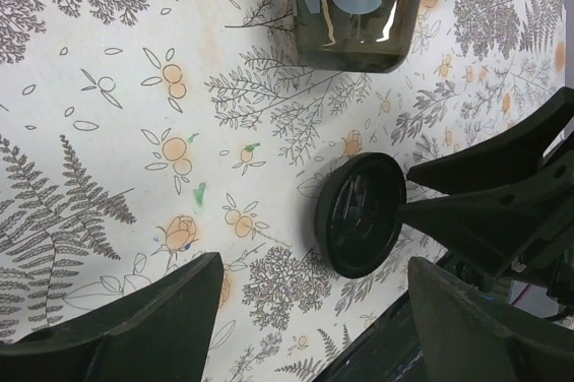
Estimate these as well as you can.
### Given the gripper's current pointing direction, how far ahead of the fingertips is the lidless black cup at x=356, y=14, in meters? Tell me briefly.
0.107 m.

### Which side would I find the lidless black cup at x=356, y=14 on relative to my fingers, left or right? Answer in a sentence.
The answer is right.

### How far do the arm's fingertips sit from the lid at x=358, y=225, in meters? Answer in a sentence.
The fingertips are 0.145 m from the lid at x=358, y=225.

